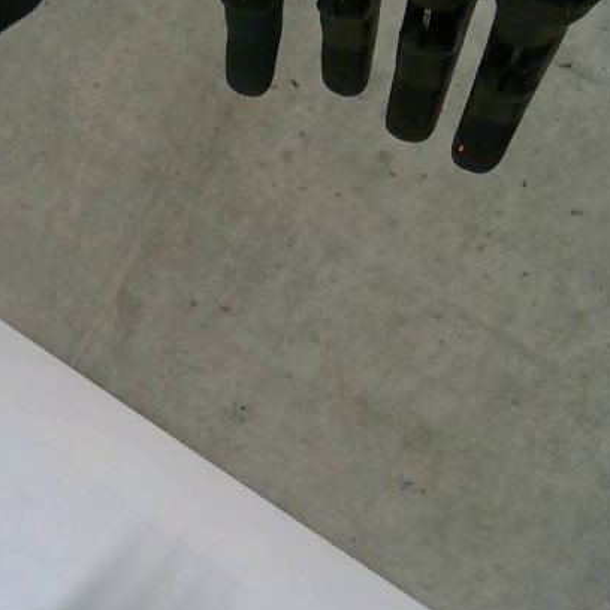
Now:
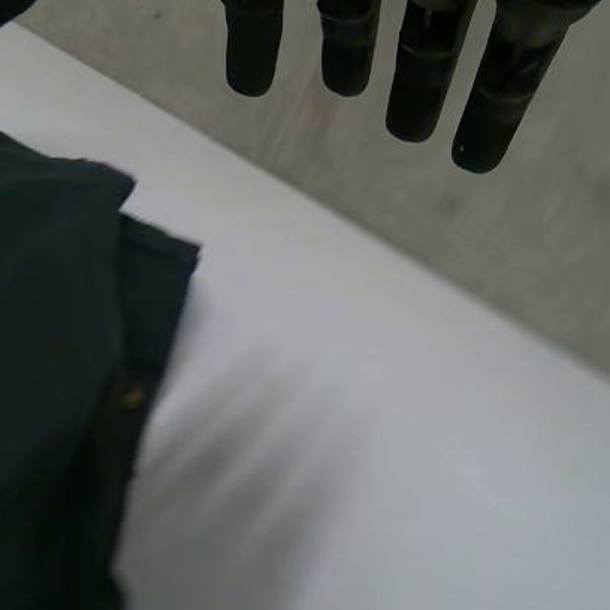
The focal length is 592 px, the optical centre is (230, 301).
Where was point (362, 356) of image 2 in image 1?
[147, 578]
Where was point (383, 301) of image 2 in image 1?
[175, 509]
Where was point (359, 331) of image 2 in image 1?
[148, 548]
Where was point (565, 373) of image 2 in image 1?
[341, 571]
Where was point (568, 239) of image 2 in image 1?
[338, 446]
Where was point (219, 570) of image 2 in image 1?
out of view
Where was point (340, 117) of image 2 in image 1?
[144, 325]
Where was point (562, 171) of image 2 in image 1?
[330, 387]
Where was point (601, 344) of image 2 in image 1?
[370, 540]
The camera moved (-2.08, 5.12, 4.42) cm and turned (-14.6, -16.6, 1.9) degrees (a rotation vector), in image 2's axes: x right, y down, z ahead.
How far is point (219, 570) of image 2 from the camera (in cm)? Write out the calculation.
Same point in image 1: out of view, so can't triangulate
Depth ≈ 25.8 cm
